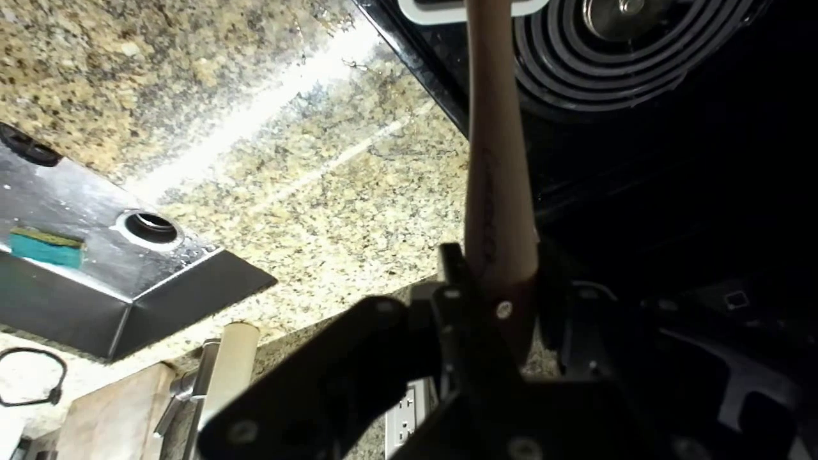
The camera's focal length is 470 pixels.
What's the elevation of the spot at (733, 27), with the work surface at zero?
It's 2.5 in up.
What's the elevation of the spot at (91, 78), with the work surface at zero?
It's 0.0 in up.
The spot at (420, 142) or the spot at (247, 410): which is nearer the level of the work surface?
The spot at (420, 142) is lower.
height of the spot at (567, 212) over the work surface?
It's 2.8 in up.
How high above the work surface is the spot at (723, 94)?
Its height is 2.5 in.
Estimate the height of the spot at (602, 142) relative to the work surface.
Its height is 2.4 in.
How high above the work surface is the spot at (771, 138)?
It's 2.7 in up.
